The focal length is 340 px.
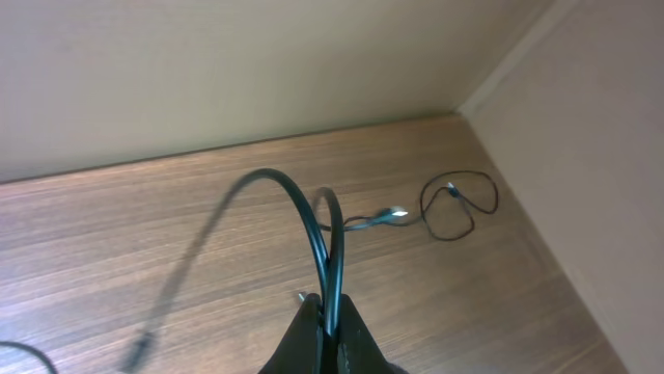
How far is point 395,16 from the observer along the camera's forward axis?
1.514 feet

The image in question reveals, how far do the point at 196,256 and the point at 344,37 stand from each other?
36.7cm

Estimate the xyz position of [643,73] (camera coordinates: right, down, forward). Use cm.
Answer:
(45.5, -16.3, 48.2)

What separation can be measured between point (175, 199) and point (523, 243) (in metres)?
0.622

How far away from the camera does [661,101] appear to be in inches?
18.55

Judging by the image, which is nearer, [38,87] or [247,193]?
[38,87]

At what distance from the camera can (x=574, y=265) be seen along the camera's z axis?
0.613 metres

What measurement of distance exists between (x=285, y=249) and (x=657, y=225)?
0.555 metres

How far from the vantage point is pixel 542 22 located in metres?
0.581

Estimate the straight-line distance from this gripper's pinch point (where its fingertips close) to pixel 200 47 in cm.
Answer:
38.8

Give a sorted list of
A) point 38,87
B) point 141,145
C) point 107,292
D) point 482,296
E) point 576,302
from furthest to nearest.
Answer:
point 576,302 → point 482,296 → point 141,145 → point 107,292 → point 38,87

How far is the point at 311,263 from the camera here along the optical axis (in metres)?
0.509

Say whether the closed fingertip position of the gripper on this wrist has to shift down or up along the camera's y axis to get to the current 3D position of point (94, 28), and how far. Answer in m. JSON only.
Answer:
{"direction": "up", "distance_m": 0.190}

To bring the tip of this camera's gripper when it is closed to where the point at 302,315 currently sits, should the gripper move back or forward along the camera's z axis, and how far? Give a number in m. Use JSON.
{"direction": "back", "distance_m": 0.018}

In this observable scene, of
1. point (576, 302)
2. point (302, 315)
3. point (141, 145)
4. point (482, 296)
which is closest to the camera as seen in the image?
point (302, 315)

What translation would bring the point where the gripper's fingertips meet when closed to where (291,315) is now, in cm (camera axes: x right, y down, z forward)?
(-5.2, 14.5, 37.2)

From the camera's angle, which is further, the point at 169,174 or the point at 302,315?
the point at 169,174

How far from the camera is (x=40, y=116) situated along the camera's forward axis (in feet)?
1.285

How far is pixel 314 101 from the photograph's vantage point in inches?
21.96

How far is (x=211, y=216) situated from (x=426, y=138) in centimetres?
45.5

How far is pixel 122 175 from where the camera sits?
19.60 inches

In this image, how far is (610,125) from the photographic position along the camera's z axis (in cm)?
52.5

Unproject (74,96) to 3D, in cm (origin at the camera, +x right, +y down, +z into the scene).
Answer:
(-29.4, -10.4, 38.5)

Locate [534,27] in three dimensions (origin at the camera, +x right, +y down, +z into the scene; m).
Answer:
(0.366, -0.281, 0.592)

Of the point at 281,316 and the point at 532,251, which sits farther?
the point at 532,251

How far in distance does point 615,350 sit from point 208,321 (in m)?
0.679

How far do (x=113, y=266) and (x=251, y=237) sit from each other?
0.182 metres
